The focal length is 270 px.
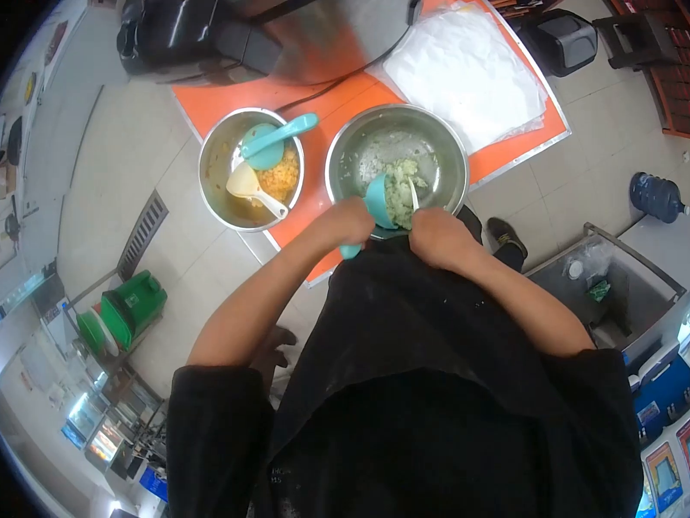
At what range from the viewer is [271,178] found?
50.5 centimetres

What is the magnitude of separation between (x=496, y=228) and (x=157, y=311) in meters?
2.59

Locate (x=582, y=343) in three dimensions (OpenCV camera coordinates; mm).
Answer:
(285, 103, 211)

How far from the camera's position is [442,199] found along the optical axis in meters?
0.45

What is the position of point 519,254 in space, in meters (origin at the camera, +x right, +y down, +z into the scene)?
(0.873, -0.029, 1.129)

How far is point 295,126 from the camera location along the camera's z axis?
39.4 centimetres

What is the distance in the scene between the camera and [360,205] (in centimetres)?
35.6

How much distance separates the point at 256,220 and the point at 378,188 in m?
0.27

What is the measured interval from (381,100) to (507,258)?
105.2 centimetres

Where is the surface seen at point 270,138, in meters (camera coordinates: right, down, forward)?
(-0.135, -0.212, 0.423)

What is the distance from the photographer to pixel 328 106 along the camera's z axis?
445 millimetres

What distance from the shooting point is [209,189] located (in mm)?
504

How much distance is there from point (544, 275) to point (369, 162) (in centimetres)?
131.3

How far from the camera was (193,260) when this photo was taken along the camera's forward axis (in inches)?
63.79

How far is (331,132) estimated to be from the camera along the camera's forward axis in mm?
462

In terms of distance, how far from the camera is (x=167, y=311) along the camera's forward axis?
6.212 feet
